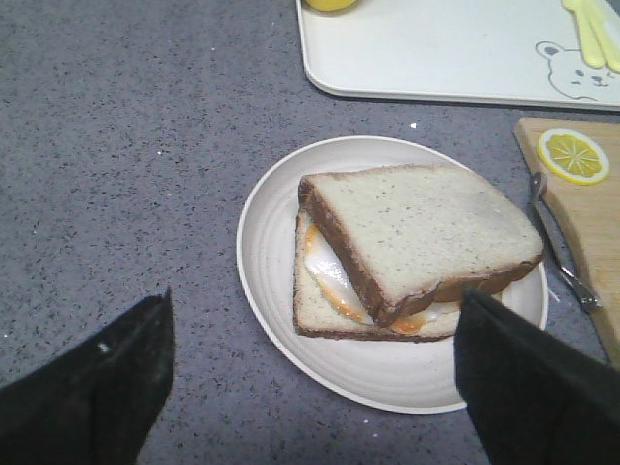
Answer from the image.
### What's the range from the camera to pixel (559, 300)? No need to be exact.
33 cm

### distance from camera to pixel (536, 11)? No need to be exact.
54 cm

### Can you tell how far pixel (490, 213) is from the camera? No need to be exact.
32 cm

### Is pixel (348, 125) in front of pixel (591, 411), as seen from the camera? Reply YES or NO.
NO

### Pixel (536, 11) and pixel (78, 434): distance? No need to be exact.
62 cm

